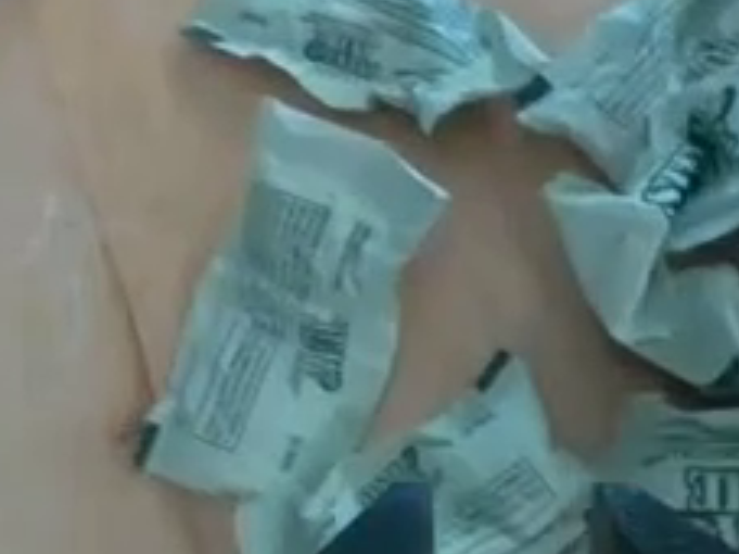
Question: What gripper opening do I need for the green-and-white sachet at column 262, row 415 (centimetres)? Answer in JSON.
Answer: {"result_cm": 3.1}

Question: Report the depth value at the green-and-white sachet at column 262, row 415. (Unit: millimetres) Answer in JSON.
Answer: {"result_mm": 154}

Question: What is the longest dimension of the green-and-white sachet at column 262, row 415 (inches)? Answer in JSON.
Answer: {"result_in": 2.1}

